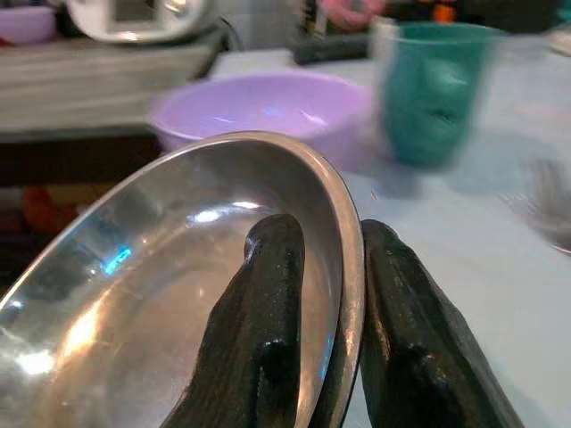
the point at (515, 213) vs the point at (417, 280) depth delta: 158 millimeters
the point at (217, 332) vs the point at (156, 227) farther: The point at (156, 227)
the point at (169, 25) observed depth: 724 millimeters
the point at (161, 248) depth from viewpoint: 175 millimeters
the point at (84, 226) camera distance: 170 millimeters
